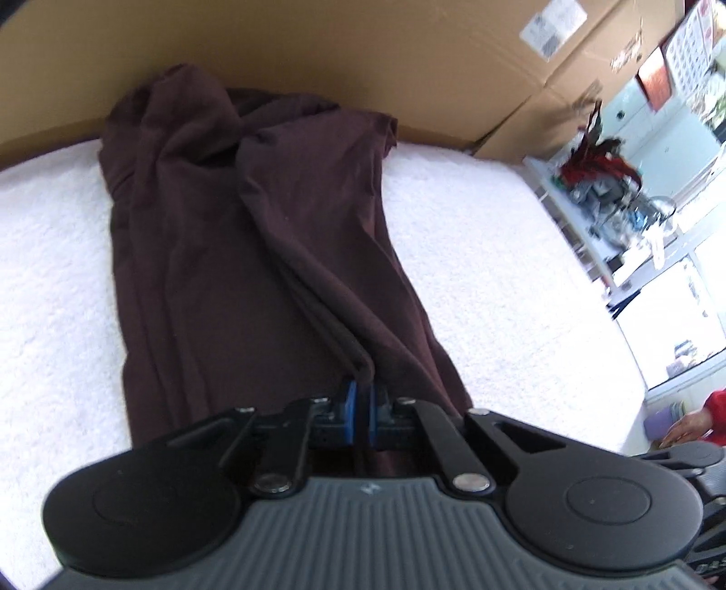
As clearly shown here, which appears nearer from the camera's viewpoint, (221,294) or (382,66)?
(221,294)

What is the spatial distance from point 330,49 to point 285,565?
0.924ft

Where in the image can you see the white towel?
(50,254)

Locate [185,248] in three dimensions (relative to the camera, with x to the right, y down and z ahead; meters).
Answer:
(-0.098, -0.030, 0.160)

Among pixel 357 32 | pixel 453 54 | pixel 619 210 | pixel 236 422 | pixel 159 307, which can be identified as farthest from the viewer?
pixel 619 210

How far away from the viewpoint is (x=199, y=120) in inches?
6.47

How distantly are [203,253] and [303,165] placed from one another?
3.57 inches

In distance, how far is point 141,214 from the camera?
0.15 meters

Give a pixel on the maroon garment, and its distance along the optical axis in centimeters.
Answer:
[254, 254], 17.9 centimeters

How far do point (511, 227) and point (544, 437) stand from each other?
344 millimetres

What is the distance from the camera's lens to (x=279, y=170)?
19.9 cm

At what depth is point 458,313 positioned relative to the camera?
0.26 metres

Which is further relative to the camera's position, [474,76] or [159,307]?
[474,76]

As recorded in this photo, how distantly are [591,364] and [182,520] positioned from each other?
0.40m

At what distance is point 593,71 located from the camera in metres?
0.32

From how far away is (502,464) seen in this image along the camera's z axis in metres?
0.07

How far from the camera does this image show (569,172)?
1.649ft

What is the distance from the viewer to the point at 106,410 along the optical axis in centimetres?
12.3

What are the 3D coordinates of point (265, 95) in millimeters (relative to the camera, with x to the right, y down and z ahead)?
(-80, -161, 216)
